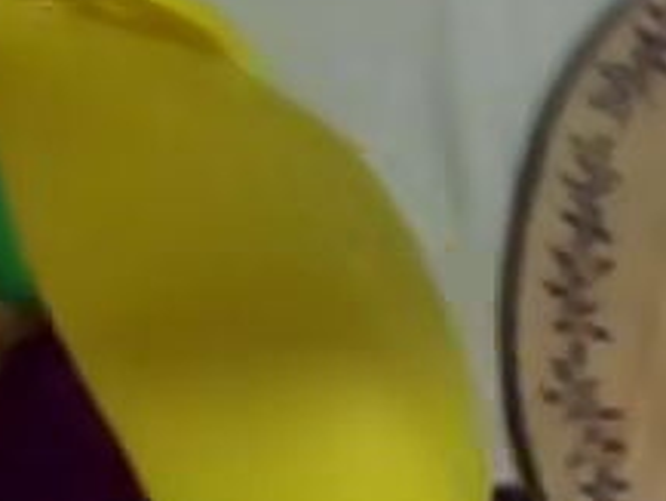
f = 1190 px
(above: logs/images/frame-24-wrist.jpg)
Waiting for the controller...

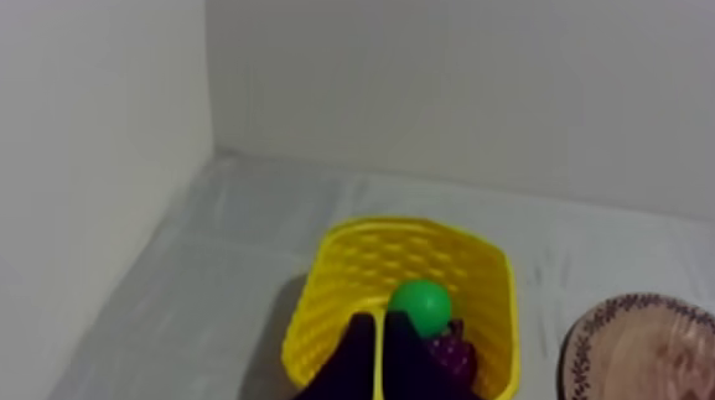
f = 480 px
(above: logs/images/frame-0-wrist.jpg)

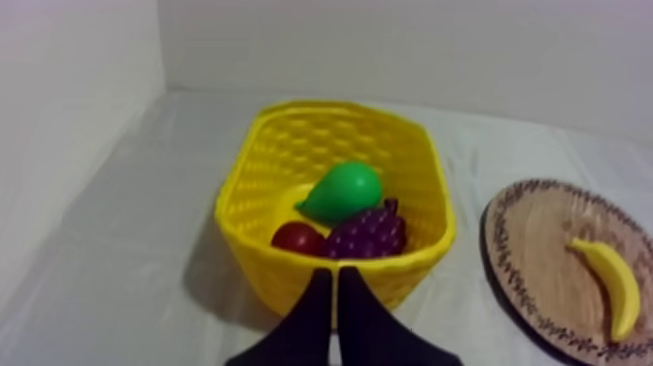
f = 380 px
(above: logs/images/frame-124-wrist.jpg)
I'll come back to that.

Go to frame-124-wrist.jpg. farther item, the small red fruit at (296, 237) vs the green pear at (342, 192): green pear
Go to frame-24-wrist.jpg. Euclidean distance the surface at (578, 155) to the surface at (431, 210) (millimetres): 58
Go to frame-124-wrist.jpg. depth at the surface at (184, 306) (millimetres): 322
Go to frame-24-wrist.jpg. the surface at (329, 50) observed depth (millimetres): 426
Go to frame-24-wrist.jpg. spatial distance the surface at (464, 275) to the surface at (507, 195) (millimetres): 33
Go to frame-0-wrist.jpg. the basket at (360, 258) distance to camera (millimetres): 504
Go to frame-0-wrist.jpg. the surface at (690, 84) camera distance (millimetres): 581
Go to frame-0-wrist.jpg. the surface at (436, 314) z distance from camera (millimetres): 459
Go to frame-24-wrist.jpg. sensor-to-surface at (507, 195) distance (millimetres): 430
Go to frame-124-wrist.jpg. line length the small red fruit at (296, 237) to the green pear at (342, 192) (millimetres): 79
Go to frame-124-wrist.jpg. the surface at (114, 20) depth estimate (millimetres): 472
